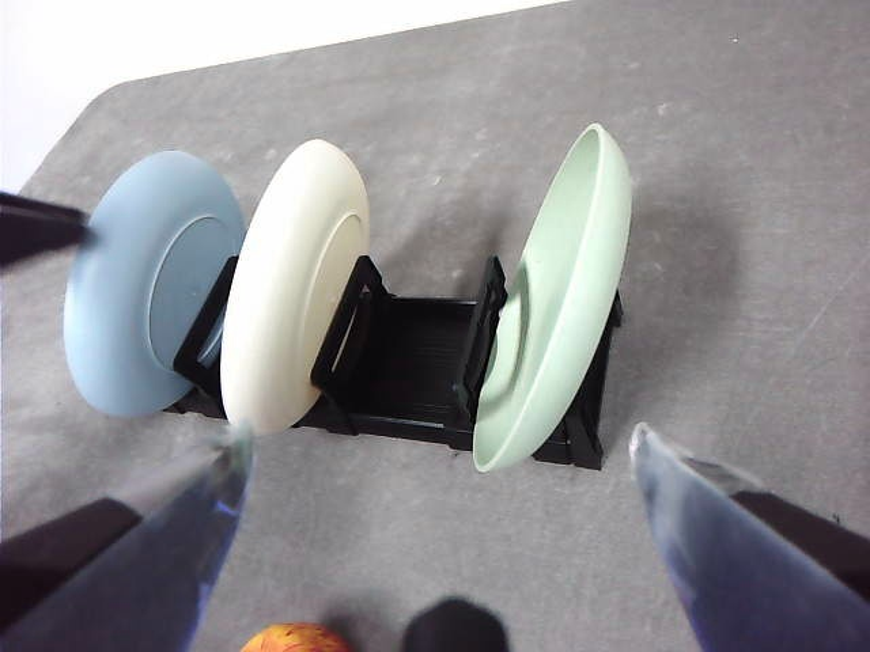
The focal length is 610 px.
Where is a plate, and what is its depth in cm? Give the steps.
Position in the image: (167, 224)
Edge pixels: (102, 411), (192, 156)
Size in the image = sqrt((192 - 102)^2 + (411 - 156)^2) = 270 px
Actual size ≈ 18.4 cm
Depth = focal length * actual size / size in the image = 610 * 18.4 / 270 = 41.6 cm
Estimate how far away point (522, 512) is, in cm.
38.0
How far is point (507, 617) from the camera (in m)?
0.351
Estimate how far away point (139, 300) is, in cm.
39.4
